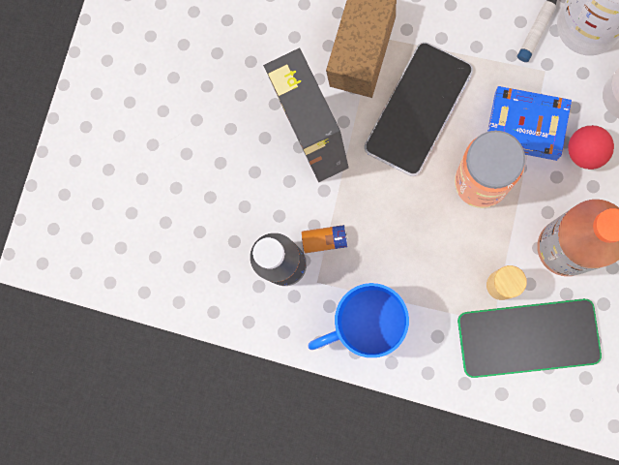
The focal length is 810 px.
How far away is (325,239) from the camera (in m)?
0.919

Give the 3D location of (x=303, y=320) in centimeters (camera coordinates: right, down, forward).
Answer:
(-0.7, 10.1, 93.6)

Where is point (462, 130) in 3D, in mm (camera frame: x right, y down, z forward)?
(180, -120, 945)

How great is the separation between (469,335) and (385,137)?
0.248 metres

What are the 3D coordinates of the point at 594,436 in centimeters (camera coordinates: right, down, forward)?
(31.6, 22.6, 89.0)

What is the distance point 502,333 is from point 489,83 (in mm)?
292

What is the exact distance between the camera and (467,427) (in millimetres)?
1628

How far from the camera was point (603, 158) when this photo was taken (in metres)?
0.885

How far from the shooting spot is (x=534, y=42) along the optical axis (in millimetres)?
936

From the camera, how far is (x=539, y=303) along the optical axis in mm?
906

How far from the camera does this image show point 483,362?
902 millimetres

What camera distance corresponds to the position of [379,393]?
5.421 feet

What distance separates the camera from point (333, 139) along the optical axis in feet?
2.603

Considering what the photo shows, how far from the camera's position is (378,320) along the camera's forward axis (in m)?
0.923

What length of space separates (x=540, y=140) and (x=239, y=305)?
1.284 feet
